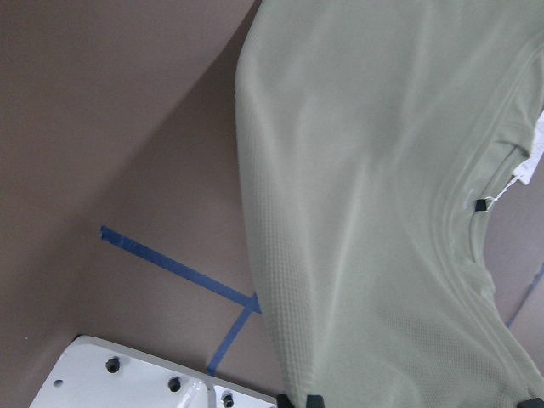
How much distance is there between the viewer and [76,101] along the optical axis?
0.952 ft

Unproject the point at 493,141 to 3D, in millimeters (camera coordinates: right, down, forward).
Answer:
(253, -74, 452)

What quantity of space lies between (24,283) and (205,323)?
0.510 ft

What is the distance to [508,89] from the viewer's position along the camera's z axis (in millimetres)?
445

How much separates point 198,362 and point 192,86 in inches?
10.09

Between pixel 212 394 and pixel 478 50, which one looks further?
pixel 478 50

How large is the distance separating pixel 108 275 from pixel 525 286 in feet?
1.857

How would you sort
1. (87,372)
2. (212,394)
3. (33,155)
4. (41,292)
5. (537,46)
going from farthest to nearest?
(537,46) → (212,394) → (87,372) → (41,292) → (33,155)

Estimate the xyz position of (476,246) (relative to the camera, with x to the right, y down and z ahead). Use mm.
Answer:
(246, 48, 477)

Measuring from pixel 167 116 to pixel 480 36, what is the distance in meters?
0.341

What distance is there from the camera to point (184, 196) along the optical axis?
13.32 inches

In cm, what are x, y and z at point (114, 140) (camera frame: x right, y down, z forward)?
(-12.2, -5.1, 30.6)

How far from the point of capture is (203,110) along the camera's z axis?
12.83 inches

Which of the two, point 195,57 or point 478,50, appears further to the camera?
point 478,50

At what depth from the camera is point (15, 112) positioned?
276 millimetres

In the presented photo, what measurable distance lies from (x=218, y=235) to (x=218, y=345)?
11.3 centimetres

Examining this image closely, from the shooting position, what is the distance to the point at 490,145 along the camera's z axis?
1.484 feet

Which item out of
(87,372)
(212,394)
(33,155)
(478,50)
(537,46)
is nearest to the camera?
(33,155)

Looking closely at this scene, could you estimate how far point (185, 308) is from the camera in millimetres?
364

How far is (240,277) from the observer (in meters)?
0.379

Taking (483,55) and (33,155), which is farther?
(483,55)

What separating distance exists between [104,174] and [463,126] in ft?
1.196

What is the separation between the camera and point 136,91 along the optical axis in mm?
304
